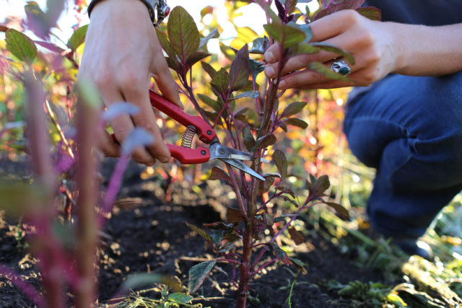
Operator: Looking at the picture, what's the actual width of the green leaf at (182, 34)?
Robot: Roughly 30 mm
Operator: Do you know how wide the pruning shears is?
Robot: Roughly 52 mm
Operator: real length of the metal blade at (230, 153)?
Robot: Roughly 66 mm
